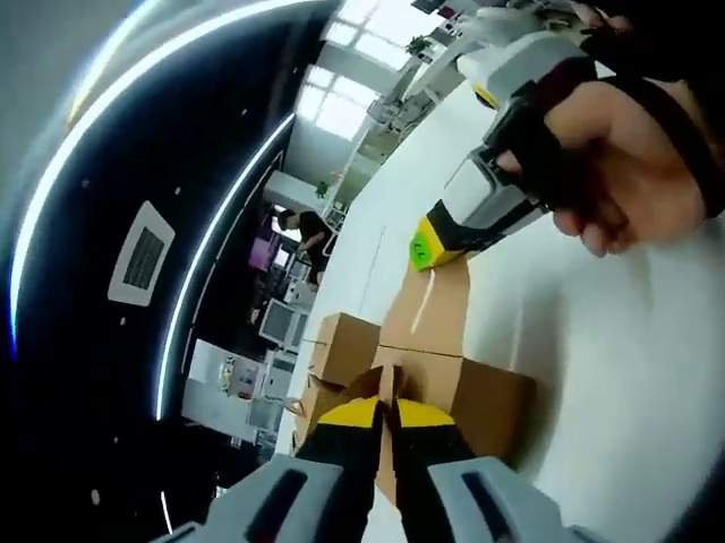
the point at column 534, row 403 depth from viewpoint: 13.0 centimetres
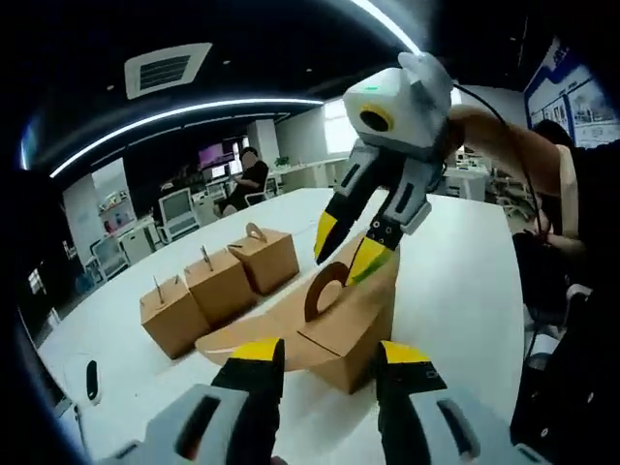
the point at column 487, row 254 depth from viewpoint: 34.2 centimetres
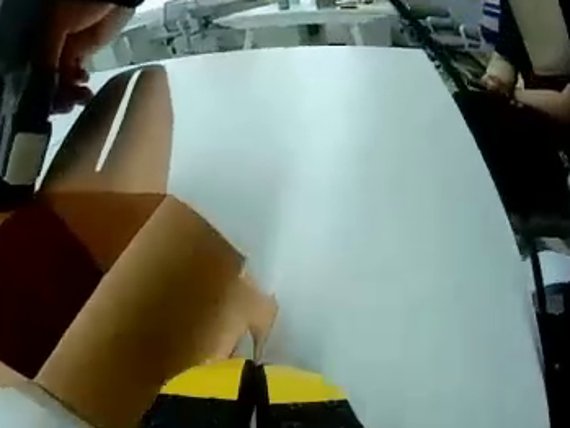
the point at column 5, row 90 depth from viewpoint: 12.8 centimetres
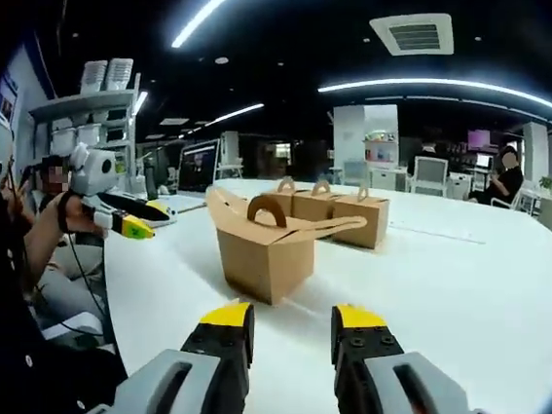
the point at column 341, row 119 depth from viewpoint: 501.9 centimetres
